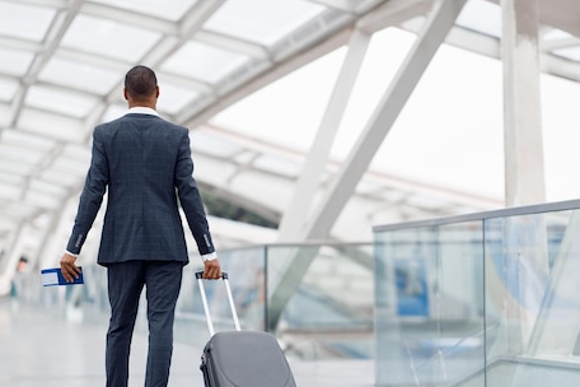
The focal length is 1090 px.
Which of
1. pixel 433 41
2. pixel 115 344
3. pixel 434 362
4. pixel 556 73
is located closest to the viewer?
pixel 115 344

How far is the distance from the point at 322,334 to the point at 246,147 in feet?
47.2

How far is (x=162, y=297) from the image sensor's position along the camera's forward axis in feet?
18.3

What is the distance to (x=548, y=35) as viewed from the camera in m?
16.0

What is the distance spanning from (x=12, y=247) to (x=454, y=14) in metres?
49.8

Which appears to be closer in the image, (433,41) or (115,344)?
(115,344)

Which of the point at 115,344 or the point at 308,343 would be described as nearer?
the point at 115,344

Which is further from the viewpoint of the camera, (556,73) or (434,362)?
(556,73)

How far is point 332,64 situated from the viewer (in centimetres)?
2449

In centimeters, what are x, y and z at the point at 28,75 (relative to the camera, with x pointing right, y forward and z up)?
(-535, 2220, 241)

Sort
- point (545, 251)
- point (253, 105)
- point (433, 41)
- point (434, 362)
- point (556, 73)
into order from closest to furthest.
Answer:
point (545, 251), point (434, 362), point (433, 41), point (556, 73), point (253, 105)

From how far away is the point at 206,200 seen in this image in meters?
47.6

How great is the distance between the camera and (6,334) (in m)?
18.1

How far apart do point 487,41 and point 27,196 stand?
30.4 m

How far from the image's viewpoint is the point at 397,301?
873 cm

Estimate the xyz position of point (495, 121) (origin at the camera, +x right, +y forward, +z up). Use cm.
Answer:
(574, 3054, 201)

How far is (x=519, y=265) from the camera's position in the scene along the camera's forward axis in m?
7.11

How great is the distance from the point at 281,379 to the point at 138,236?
1048 mm

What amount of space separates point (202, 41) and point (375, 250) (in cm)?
954

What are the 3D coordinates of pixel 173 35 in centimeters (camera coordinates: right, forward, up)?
(-190, 1773, 258)

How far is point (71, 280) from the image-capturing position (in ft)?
18.2

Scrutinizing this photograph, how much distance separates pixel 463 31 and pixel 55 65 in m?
8.54

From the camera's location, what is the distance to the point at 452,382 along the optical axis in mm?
7886
